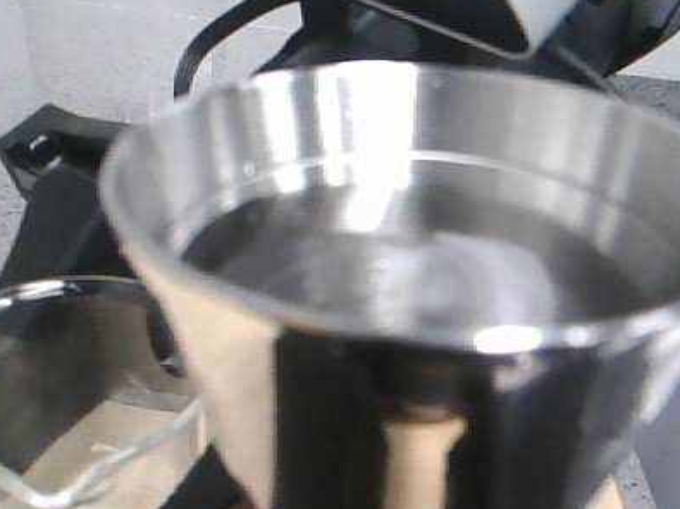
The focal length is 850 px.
Prompt: How far off is point (340, 267) from whoever took this picture in centimeters?
Response: 12.3

Prompt: Tell me how far it is between point (93, 134) and point (401, 67). Answer in centimeters.
Response: 11.7

Prompt: Looking at this photo, what's the depth of point (531, 165) in centimeters?
Response: 12.1

Prompt: Let me know the depth of point (278, 114). Answer in centimeters.
Response: 11.4

Prompt: Which of point (93, 134) and point (401, 67) is at the front, depth-wise?
Response: point (401, 67)

